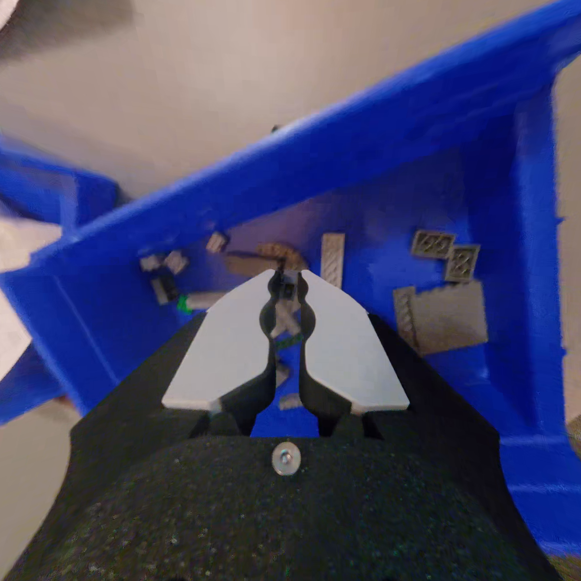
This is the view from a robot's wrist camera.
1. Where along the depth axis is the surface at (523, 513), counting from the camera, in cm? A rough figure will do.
13 cm.
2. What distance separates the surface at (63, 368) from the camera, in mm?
160 mm.
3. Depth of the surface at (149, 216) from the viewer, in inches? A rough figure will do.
5 in.
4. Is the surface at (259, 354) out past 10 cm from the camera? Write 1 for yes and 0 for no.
0
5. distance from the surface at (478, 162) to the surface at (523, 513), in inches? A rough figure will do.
8 in.
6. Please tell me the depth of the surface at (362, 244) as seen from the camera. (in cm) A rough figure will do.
19 cm.
